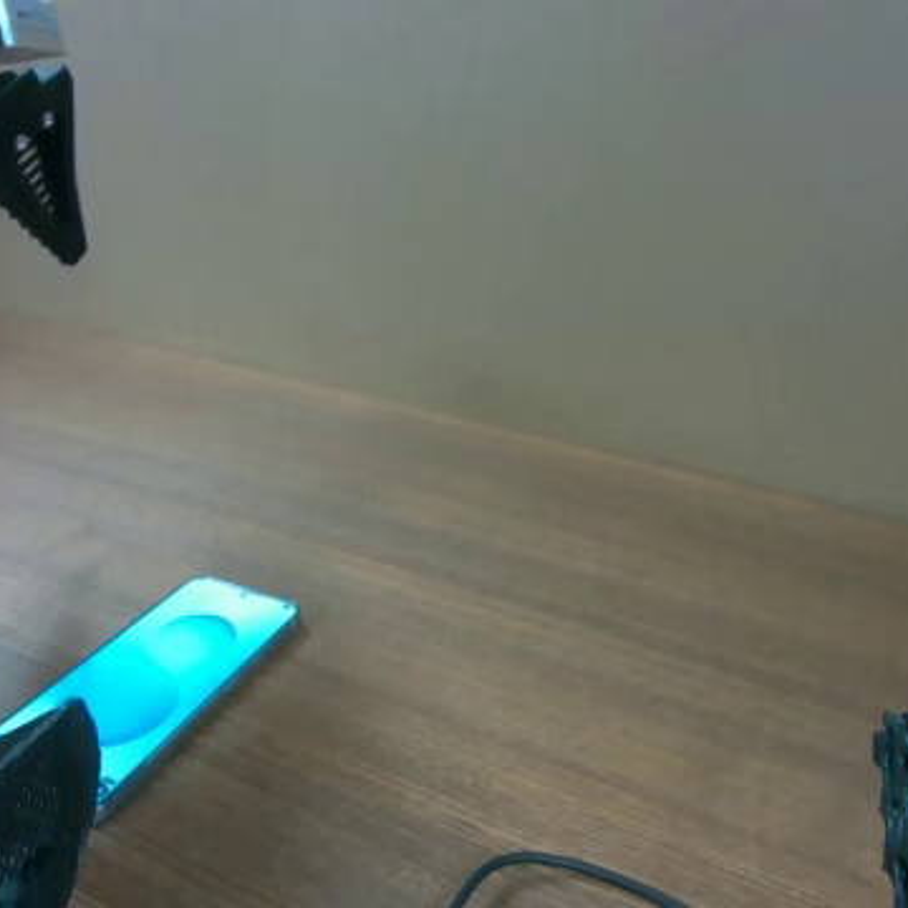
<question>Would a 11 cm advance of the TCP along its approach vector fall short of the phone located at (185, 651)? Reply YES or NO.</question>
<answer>YES.</answer>
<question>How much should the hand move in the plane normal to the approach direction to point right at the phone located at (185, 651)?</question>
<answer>147 mm to the left; 174 mm down.</answer>
